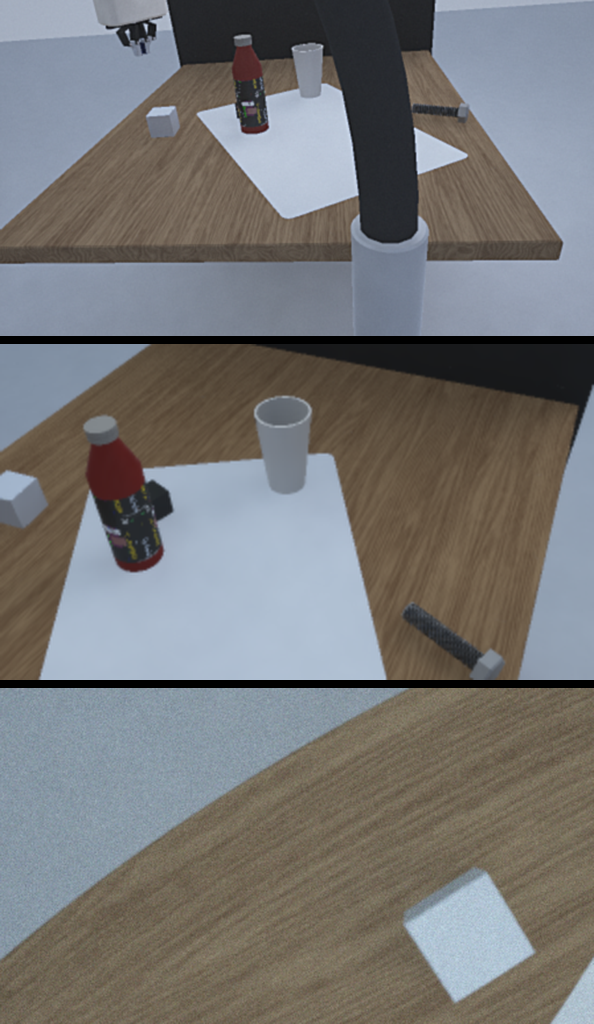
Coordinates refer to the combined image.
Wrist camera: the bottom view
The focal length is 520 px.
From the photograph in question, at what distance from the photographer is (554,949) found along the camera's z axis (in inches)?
10.43

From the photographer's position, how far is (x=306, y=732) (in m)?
0.90

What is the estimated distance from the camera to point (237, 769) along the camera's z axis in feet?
3.05

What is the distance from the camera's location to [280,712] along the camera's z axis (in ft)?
2.99

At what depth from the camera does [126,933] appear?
1.048ft

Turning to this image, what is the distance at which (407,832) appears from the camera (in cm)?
28.1

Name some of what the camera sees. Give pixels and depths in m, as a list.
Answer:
- block (467,933): 0.231 m

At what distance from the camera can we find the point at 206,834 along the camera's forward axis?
30.6 cm

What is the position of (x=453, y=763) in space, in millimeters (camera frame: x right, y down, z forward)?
(84, -52, 275)

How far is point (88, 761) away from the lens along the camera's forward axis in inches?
39.24

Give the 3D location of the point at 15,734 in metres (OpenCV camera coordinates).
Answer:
(-0.631, -0.276, 1.040)
